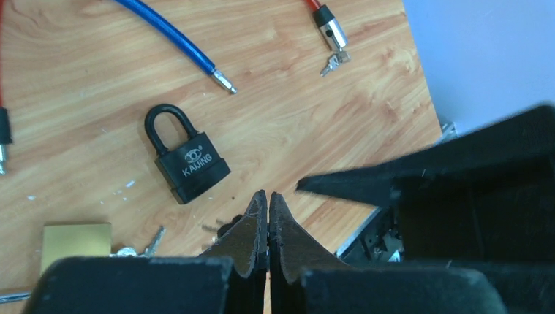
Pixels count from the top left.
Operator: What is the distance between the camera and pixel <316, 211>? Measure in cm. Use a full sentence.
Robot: In this image, the depth of pixel <316, 211> is roughly 41.3 centimeters.
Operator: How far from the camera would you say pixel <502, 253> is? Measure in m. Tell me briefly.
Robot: The z-distance from the camera to pixel <502, 253> is 0.147 meters.
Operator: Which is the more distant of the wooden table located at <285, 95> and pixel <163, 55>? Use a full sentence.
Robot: In this photo, of the wooden table located at <285, 95> and pixel <163, 55>, the more distant one is the wooden table located at <285, 95>.
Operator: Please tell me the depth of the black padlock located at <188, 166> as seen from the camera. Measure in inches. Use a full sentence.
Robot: Seen from the camera, the black padlock located at <188, 166> lies at a depth of 11.0 inches.
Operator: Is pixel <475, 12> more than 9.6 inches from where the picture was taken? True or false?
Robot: true
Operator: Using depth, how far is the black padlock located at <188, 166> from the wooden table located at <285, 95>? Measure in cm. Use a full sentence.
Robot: distance from the black padlock located at <188, 166> to the wooden table located at <285, 95> is roughly 16.9 centimeters
